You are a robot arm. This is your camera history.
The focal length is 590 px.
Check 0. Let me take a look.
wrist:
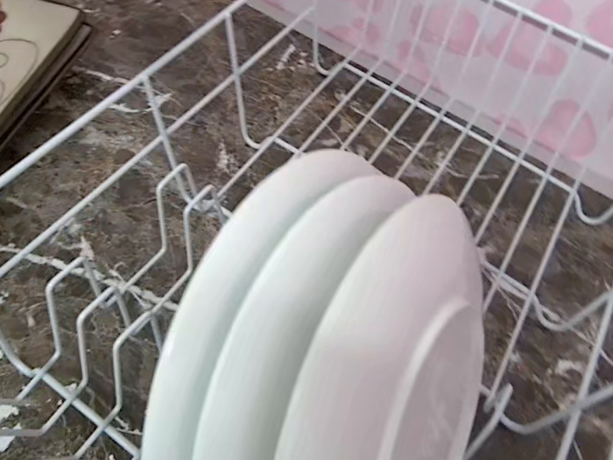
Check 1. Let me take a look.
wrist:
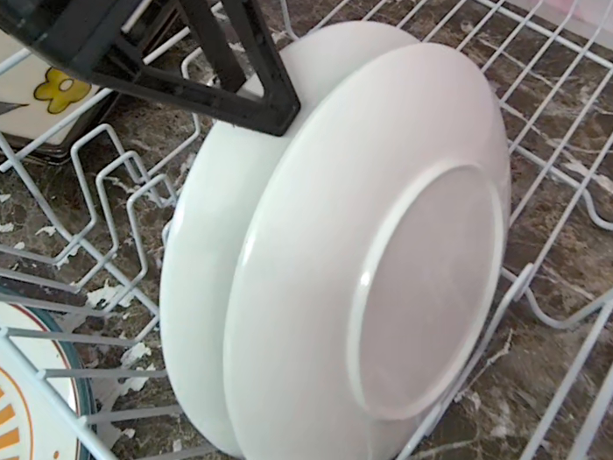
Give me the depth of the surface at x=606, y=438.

33.0 centimetres

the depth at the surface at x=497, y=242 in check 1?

29.3 centimetres

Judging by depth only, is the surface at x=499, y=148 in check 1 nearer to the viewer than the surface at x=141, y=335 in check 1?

yes

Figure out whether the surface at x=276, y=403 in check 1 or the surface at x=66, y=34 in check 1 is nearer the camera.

the surface at x=66, y=34 in check 1

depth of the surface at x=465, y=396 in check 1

34.5 centimetres

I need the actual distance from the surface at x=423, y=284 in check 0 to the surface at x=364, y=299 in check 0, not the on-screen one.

3.5 centimetres

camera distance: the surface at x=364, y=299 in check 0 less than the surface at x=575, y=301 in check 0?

yes

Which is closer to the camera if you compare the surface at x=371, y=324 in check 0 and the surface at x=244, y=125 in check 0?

the surface at x=371, y=324 in check 0

